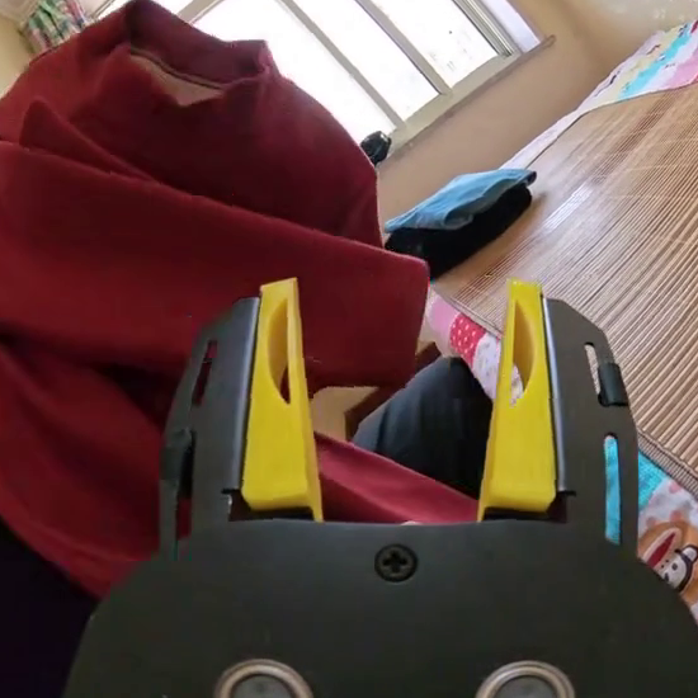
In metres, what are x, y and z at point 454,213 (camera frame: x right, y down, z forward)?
(0.282, -0.358, 0.868)

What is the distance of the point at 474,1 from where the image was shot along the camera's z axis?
4.480 ft

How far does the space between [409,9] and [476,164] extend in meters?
1.097

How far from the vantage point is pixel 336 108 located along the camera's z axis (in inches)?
67.84

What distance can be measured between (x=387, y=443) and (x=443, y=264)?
0.585m

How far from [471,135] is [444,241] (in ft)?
3.771

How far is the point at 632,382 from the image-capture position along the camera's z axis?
31.0 cm

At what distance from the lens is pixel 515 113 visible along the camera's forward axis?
1534mm

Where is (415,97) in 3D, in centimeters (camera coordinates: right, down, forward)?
(36.4, -146.0, 169.9)

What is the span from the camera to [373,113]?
1734 mm

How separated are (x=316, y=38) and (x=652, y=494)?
2369 millimetres

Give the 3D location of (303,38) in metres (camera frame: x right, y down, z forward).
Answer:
(-0.324, -1.775, 1.553)

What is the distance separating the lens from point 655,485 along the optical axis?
0.783 ft

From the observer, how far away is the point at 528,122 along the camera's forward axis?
1.539 metres

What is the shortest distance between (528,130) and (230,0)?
6.639 feet

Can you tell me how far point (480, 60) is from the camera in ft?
5.208

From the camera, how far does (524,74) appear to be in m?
1.424
